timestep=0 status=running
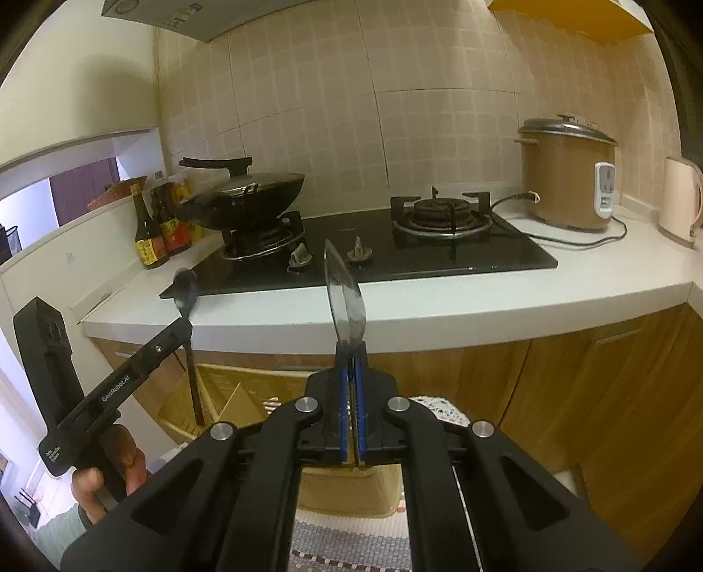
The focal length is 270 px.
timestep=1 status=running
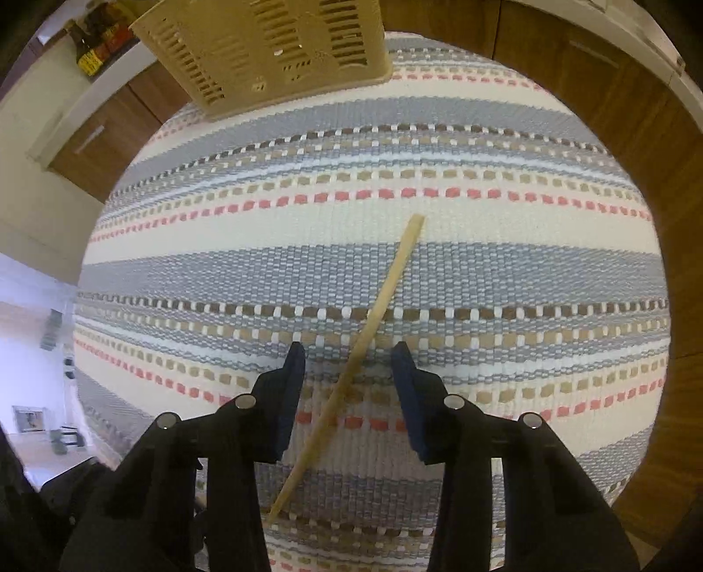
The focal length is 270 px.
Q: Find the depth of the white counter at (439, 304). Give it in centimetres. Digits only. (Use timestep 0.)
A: 30.2
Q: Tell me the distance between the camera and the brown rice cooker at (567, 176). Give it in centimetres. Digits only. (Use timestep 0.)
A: 40.0
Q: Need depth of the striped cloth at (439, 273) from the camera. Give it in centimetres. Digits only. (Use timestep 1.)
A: 13.4
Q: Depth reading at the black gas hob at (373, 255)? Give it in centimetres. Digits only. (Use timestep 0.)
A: 44.6
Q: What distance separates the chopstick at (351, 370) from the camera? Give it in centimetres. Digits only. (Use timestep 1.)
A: 13.1
